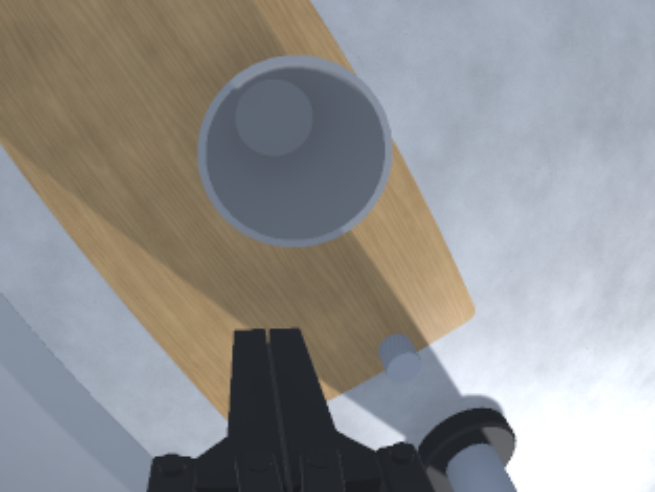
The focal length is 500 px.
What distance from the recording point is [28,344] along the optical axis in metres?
0.978

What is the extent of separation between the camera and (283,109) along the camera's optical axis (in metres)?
0.275

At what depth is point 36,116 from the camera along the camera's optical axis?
251 millimetres

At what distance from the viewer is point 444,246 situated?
33.1 centimetres

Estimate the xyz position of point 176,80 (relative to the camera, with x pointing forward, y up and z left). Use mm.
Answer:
(261, 94, 83)

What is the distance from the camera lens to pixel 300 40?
26.5cm

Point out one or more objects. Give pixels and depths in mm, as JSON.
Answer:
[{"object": "cup", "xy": [294, 151], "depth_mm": 283}, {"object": "cap", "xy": [398, 359], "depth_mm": 329}]

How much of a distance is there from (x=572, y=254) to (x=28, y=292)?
399 mm

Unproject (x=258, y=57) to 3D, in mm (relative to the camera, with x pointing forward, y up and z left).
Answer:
(265, 106, 37)

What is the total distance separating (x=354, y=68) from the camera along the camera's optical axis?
10.97 inches

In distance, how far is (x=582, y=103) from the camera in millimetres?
313

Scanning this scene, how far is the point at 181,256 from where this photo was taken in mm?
301
